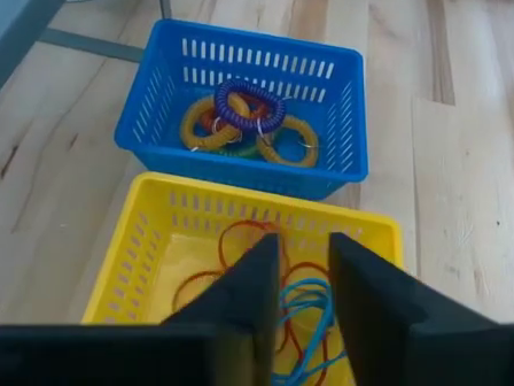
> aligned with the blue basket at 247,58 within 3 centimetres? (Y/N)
N
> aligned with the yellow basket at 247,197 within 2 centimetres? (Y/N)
N
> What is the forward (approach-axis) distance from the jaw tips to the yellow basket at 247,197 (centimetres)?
9.8 centimetres
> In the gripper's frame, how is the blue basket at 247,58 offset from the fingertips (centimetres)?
3.1 centimetres to the left, 4.8 centimetres up, 20.5 centimetres forward
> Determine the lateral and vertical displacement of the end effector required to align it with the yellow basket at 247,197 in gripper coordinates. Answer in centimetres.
2.5 centimetres to the left, 2.4 centimetres down
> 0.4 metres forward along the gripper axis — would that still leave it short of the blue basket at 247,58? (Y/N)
N
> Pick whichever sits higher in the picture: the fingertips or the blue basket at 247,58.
the blue basket at 247,58
